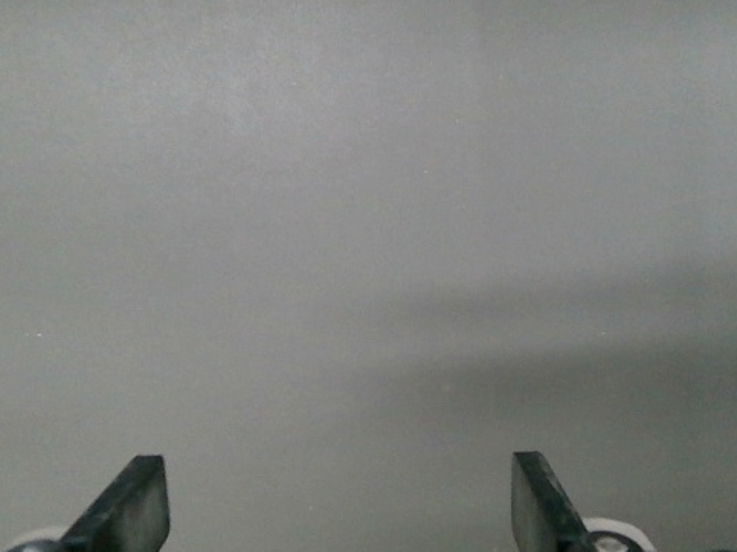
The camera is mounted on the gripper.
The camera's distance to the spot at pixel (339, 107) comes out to 519 mm.
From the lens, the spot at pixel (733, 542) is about 601 mm away.
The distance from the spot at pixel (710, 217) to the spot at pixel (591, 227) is 110 mm.
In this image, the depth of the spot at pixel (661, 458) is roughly 583 mm.
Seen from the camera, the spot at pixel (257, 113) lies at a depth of 521 mm.
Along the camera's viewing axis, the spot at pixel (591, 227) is 538 mm out.
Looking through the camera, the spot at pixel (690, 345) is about 559 mm away.
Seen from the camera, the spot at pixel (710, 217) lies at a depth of 534 mm.
